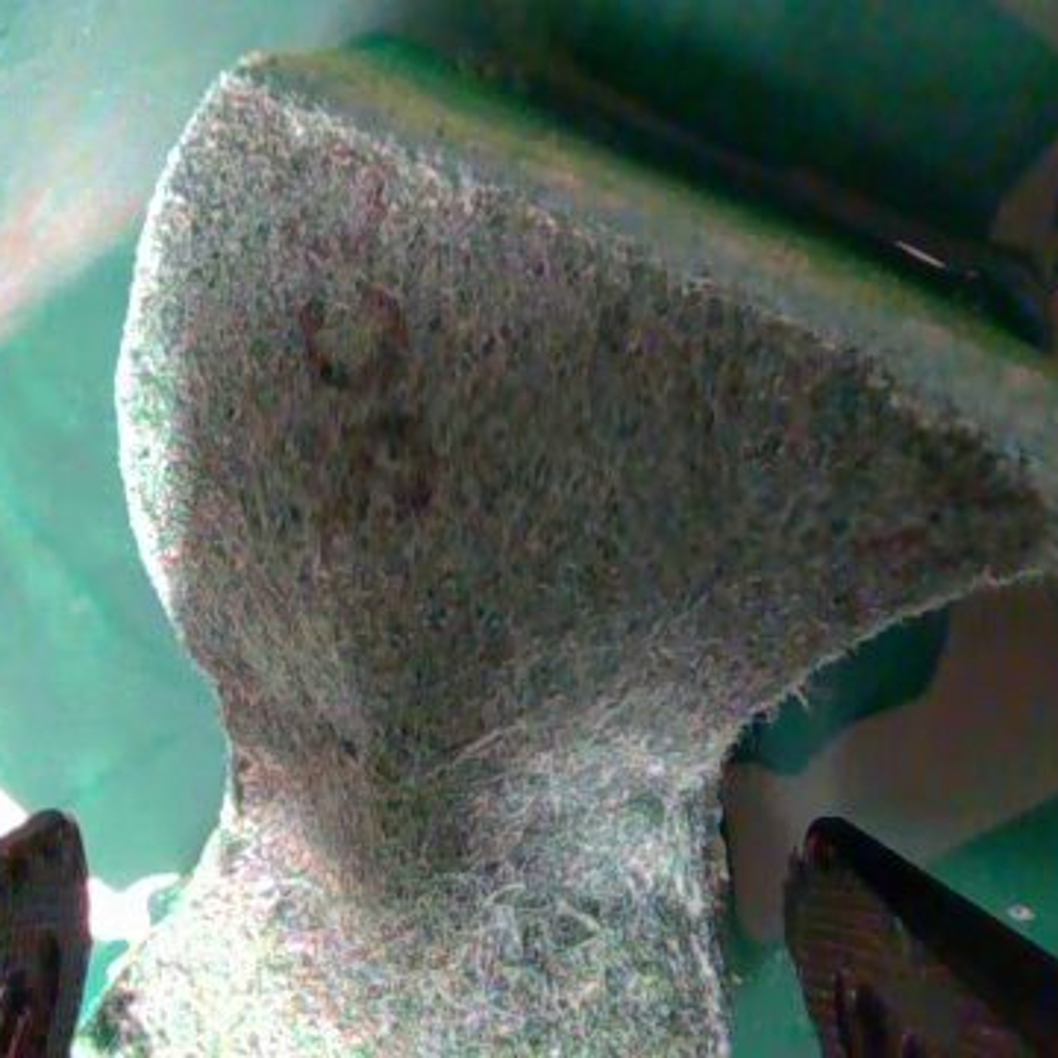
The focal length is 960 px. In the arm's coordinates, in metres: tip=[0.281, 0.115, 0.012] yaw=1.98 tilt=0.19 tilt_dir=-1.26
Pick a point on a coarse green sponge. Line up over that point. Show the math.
Coarse green sponge: at (565, 445)
Spot straight below the gripper: (430, 867)
Offset right in the picture ~ 0.012 m
Offset up in the picture ~ 0.050 m
Picture right, in the arm's axes = (cos(yaw), sin(yaw)) = (cos(1.98), sin(1.98)) = (-0.398, 0.917)
Picture up, in the arm's axes = (-sin(yaw), cos(yaw)) = (-0.917, -0.398)
Move = offset right * picture right + offset up * picture up = 0.012 * (-0.398, 0.917) + 0.050 * (-0.917, -0.398) = (-0.051, -0.009) m
New position = tip + move = (0.281, 0.115) + (-0.051, -0.009) = (0.230, 0.106) m
Length of the move = sqrt((-0.051)**2 + (-0.009)**2) = 0.052 m
Lined up already (within 0.02 m)? 0.052 >= 0.02, so no
